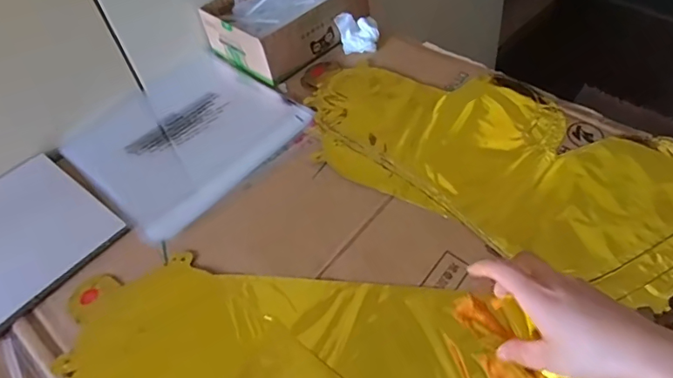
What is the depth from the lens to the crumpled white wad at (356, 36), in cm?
66.1
